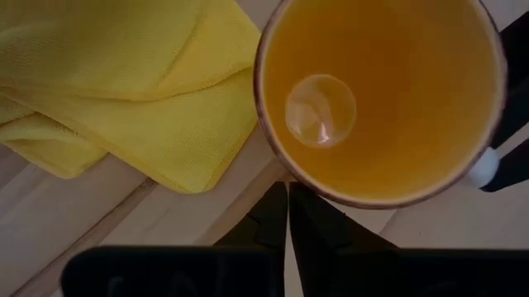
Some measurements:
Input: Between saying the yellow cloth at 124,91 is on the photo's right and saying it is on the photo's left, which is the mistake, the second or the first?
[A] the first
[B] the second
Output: A
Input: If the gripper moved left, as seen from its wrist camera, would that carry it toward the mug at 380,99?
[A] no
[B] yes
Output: A
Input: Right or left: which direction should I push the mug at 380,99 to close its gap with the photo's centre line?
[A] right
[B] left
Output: B
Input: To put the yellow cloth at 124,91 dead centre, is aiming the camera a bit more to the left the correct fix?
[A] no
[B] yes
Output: B
